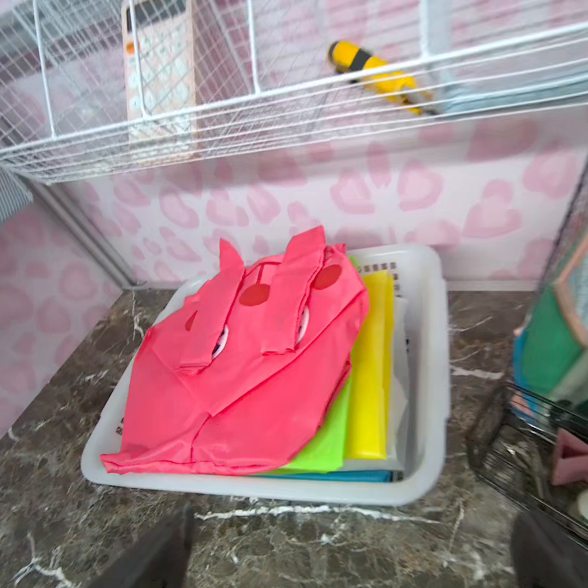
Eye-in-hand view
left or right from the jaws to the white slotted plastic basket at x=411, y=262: right
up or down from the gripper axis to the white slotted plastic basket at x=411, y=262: down
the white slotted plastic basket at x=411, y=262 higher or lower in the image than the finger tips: higher
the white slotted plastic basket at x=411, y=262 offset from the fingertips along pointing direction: 34 centimeters
